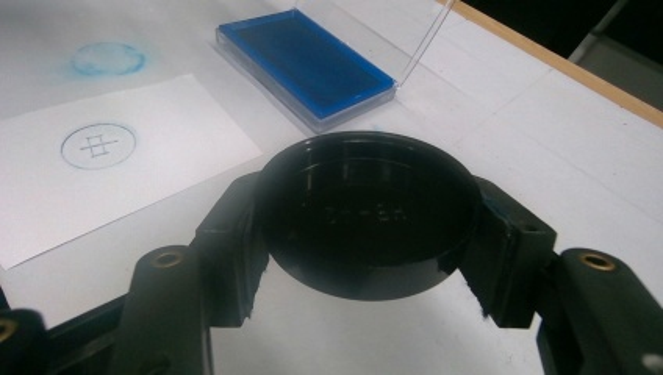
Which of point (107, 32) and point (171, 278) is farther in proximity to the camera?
point (107, 32)

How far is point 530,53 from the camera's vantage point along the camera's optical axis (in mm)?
442

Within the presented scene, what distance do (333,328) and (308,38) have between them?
24.3 cm

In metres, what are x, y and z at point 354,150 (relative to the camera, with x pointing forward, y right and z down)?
(0.130, 0.009, -0.014)

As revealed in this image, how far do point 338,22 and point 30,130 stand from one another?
0.28 meters

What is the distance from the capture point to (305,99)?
245mm

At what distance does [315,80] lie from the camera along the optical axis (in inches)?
10.32

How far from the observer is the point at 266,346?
0.504 feet

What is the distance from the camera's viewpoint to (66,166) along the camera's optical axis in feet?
0.63

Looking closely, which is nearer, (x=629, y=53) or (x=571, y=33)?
(x=629, y=53)

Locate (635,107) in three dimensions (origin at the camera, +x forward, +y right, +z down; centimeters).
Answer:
(40.0, 36.1, -9.5)

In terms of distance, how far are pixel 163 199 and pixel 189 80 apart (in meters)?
0.11

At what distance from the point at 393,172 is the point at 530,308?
0.07 m

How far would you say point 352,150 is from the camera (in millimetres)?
130

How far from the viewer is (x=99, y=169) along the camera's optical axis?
0.19m

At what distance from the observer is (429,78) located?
323 millimetres

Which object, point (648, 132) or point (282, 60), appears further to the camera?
point (648, 132)
